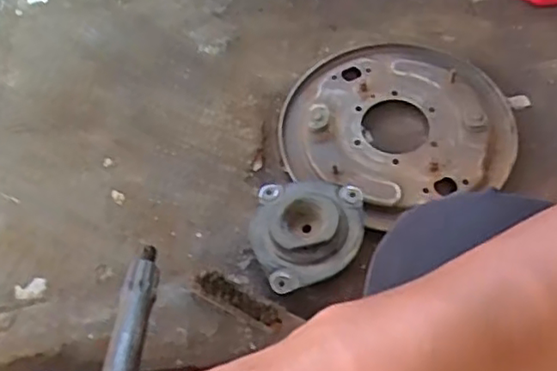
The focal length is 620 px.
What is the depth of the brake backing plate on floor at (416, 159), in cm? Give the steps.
Endpoints: (277, 136), (518, 136)
True span ~ 33.1 cm
Span in the image = 518 - 277 = 241 px
Depth = focal length * true span / span in the image = 620 * 33.1 / 241 = 85.2 cm
